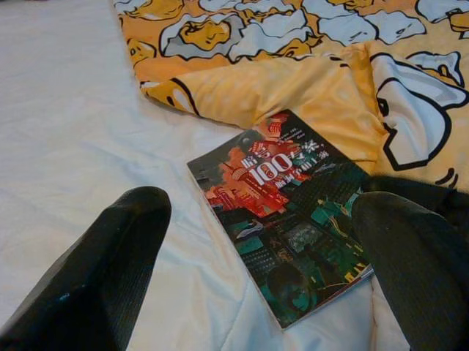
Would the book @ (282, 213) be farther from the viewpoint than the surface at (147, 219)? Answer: Yes
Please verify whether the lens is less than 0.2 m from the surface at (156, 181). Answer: No
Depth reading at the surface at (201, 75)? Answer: 0.400 m
